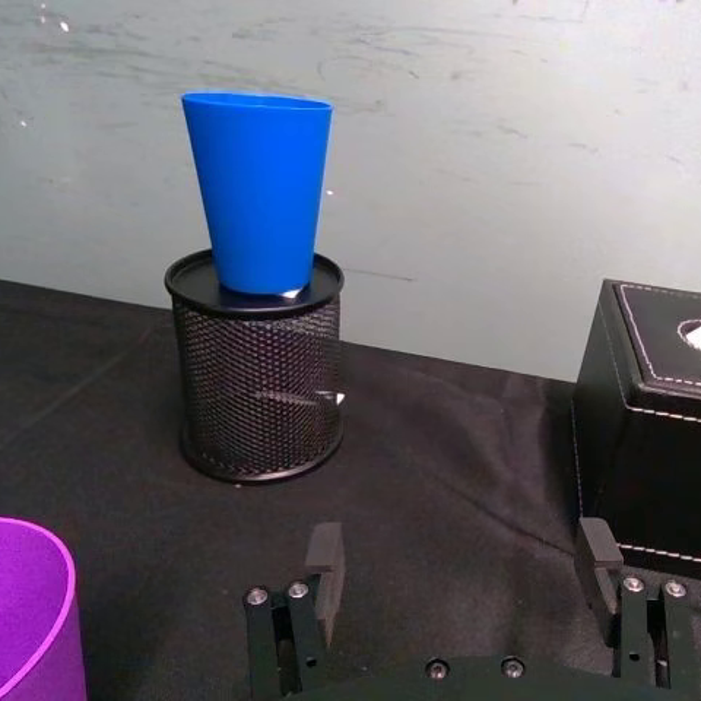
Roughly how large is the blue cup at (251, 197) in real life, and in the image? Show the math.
Real span ≈ 9.3 cm
Edge pixels: (247, 292), (257, 95)
Apparent span = √((257 - 247)² + (292 - 95)²) = 197 px
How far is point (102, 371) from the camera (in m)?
0.37
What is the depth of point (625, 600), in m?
0.13
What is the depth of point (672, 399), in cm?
22.4
